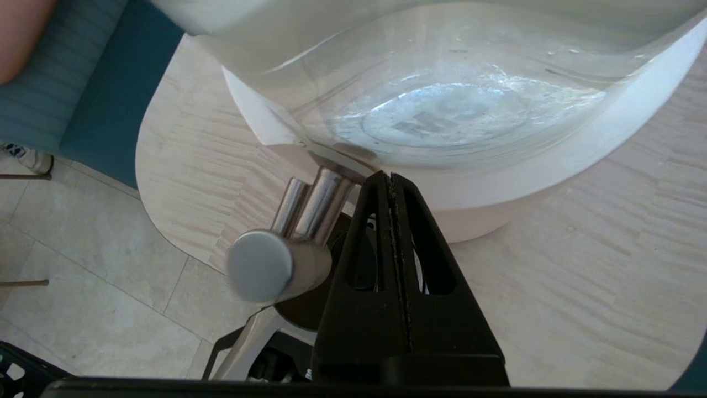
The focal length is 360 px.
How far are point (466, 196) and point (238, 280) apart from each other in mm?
87

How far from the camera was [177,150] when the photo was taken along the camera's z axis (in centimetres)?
46.2

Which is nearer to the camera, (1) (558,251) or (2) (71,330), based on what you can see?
(1) (558,251)

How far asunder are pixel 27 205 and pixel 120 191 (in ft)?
1.763

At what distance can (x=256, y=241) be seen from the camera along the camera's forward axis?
0.396 ft

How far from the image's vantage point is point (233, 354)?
96.2 cm

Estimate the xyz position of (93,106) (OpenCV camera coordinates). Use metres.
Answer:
(-0.708, -0.249, 0.955)

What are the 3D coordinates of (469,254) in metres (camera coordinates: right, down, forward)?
(0.113, 0.055, 0.349)

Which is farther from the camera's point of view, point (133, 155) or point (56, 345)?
point (56, 345)

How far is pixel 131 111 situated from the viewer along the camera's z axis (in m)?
0.909

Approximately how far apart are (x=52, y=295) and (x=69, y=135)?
2.940ft

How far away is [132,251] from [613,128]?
62.81 inches

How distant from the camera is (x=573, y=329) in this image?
317 millimetres

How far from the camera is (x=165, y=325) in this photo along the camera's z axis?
128.5 centimetres

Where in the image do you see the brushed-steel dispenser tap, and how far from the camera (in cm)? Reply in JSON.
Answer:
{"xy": [287, 242], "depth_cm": 12.1}

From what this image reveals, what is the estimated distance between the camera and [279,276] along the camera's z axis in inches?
4.66

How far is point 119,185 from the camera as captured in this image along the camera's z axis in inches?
57.02

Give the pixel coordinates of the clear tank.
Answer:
(442,94)

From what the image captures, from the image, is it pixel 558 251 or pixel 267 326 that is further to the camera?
pixel 267 326
